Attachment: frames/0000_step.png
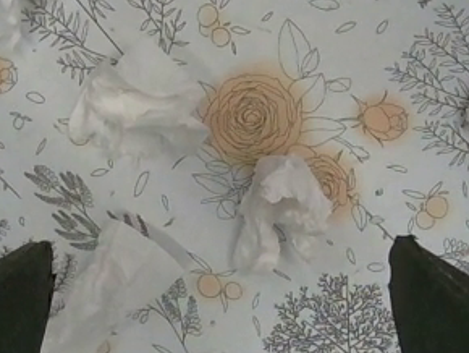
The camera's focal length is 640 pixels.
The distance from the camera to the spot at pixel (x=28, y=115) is 28.2 cm.
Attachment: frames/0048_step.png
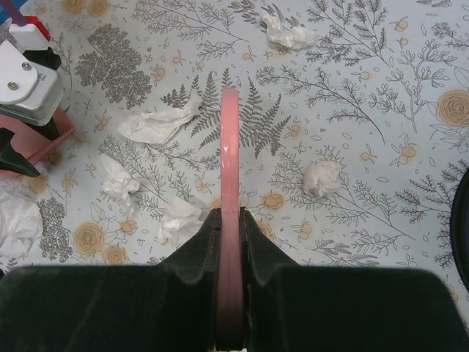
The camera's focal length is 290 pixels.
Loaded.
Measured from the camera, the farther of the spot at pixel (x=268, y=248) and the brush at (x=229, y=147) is the brush at (x=229, y=147).
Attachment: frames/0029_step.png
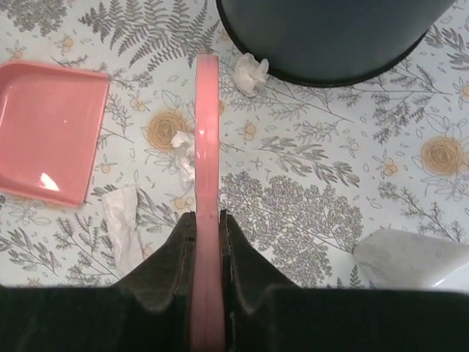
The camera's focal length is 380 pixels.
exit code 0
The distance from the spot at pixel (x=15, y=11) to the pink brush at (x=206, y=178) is 41.0 cm.
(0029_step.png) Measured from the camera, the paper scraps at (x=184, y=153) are 37.9 cm away.
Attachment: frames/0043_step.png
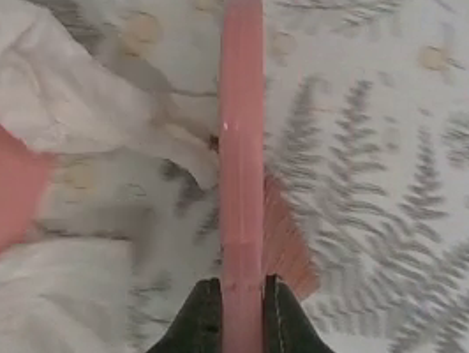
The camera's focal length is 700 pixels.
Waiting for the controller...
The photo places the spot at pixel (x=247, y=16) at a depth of 12.9 cm.
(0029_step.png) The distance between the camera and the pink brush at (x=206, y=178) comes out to 14.4 cm.
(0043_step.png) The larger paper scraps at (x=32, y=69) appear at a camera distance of 24.9 cm.
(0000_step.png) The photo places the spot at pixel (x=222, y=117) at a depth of 27.8 cm.
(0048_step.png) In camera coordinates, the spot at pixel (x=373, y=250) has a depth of 28.7 cm.
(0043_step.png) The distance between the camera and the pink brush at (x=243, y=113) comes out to 12.6 cm.
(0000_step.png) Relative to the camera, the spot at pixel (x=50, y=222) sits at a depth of 28.9 cm.
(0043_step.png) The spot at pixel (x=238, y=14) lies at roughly 13.0 cm from the camera.
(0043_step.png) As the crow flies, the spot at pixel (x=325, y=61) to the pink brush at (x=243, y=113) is 14.1 cm.
